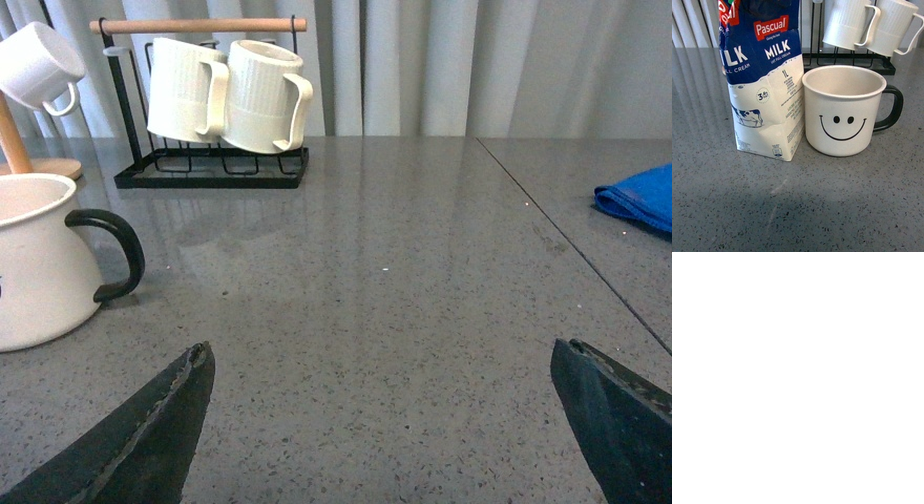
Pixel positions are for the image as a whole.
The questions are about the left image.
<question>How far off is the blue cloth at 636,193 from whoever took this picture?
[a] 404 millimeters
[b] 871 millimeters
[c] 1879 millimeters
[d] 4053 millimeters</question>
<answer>a</answer>
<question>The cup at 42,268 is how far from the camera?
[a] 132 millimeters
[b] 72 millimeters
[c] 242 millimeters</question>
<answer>c</answer>
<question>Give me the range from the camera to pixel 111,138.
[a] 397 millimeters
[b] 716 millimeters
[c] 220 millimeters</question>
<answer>b</answer>
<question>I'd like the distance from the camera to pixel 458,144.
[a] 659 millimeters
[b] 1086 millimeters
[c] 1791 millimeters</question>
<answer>a</answer>
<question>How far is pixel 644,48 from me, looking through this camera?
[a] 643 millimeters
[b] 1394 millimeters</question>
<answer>a</answer>
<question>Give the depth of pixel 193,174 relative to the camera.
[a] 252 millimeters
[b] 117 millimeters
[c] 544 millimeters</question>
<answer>c</answer>
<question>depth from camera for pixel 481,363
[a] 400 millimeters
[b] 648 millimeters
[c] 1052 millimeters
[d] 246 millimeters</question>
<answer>d</answer>
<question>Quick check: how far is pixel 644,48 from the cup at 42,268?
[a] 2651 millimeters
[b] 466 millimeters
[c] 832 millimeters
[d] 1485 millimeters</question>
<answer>c</answer>
